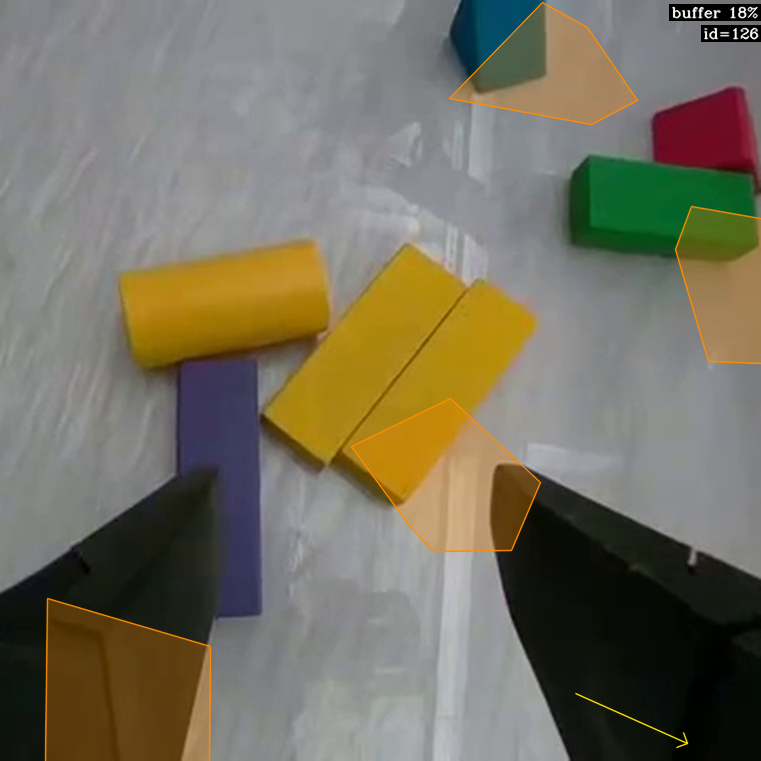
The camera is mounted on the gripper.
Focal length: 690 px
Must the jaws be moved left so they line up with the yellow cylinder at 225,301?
yes
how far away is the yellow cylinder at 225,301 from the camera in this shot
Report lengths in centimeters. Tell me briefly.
Roughly 19.9cm from the viewpoint.
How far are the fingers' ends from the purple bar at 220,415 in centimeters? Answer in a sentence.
Distance is 9.8cm.
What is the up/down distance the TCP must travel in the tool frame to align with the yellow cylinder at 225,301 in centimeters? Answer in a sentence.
You need 0.8cm up.
